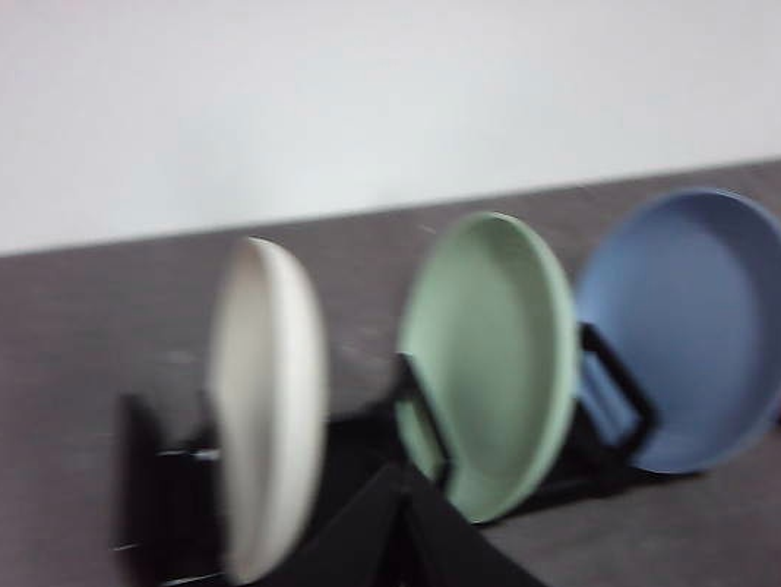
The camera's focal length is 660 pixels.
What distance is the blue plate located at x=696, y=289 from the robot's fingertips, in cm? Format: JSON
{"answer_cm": 43.3}
